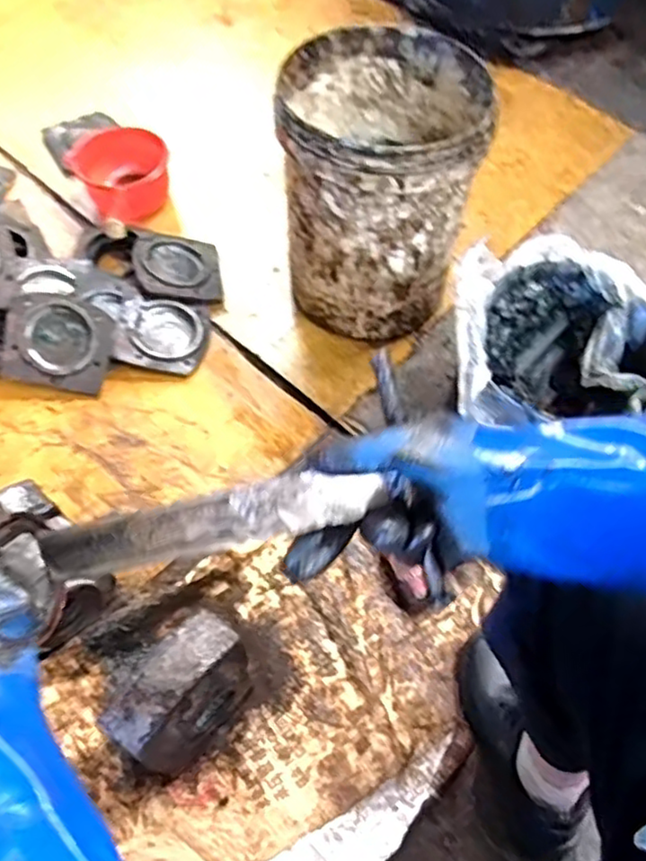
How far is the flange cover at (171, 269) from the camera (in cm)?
105.4
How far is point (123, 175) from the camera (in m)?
1.087
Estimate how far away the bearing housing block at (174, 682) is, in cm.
70.5
